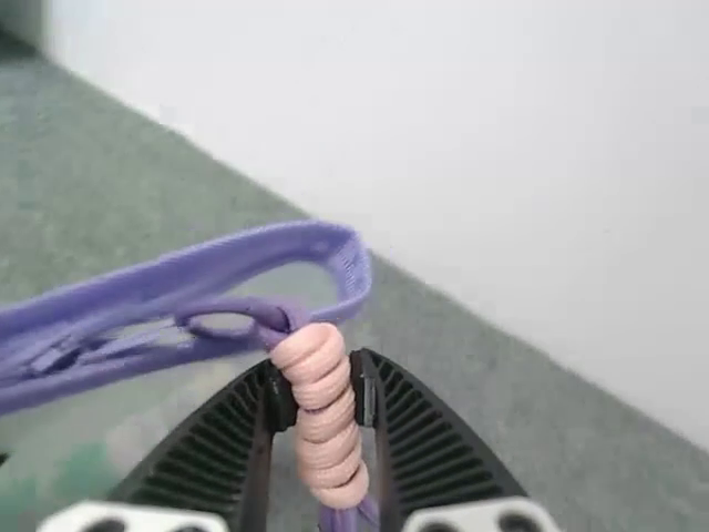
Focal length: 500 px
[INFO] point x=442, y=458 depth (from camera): 9cm.
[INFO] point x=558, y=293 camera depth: 44cm.
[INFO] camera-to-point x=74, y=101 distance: 49cm.
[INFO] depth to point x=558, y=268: 43cm.
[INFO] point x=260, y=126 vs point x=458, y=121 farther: Point x=260, y=126.
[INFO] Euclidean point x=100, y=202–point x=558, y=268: 39cm.
